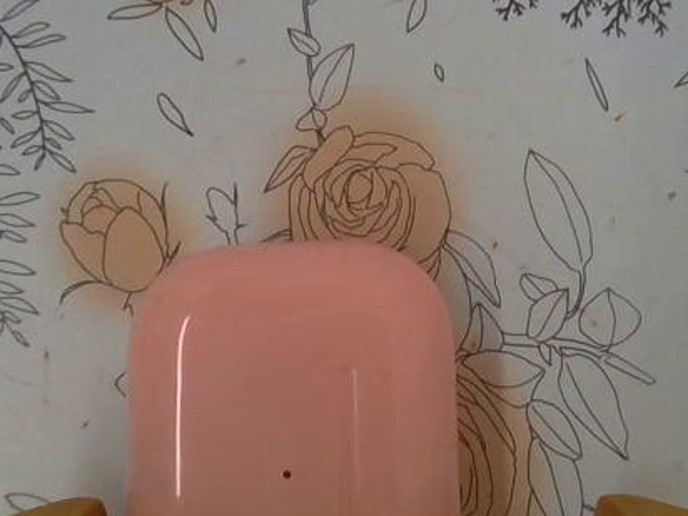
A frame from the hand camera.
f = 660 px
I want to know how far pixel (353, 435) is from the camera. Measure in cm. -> 8.2
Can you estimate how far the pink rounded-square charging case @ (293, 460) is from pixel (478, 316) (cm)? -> 3.9
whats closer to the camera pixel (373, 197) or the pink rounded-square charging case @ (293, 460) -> pink rounded-square charging case @ (293, 460)
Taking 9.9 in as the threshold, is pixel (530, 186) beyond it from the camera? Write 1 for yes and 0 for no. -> 0
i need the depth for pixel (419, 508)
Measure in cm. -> 8.2
